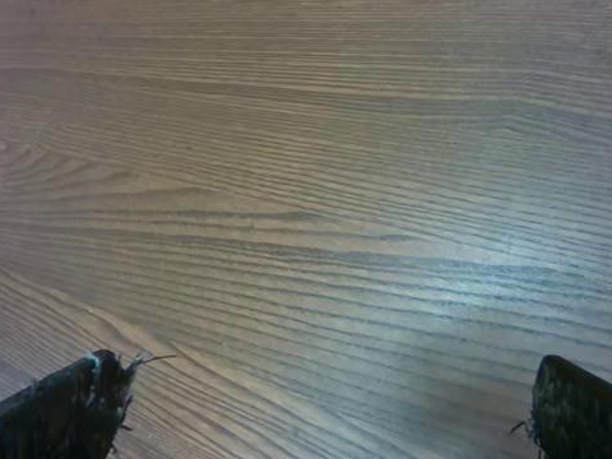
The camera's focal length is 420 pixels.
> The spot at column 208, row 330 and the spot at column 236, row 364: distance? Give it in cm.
3 cm
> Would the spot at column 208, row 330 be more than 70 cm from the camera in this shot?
no
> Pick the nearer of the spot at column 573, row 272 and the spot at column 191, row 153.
the spot at column 573, row 272
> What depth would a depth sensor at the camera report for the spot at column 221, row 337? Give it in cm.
30 cm
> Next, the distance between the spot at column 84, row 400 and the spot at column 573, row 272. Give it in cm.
24 cm
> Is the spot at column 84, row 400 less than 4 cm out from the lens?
no
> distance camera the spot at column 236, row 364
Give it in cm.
29 cm
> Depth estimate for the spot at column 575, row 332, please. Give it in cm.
22 cm
